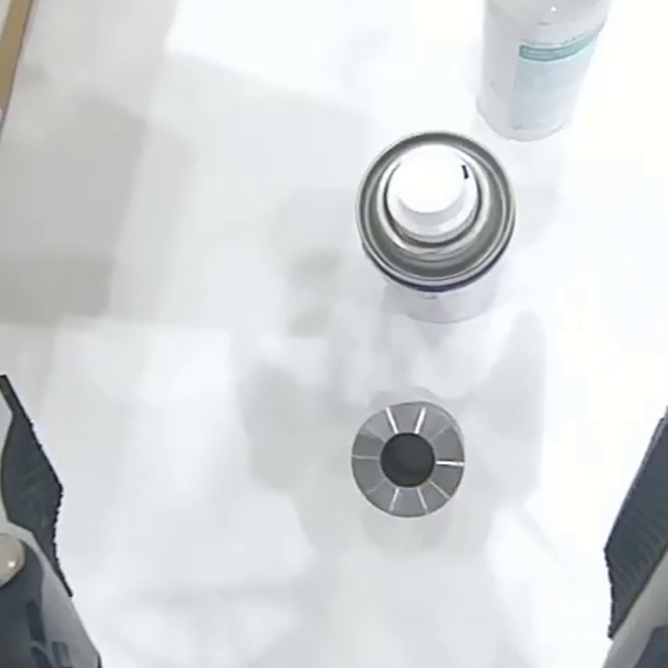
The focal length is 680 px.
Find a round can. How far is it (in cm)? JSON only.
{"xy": [433, 204], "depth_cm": 16.2}
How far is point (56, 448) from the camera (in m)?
0.29
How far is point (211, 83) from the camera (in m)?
0.30
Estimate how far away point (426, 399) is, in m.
0.27
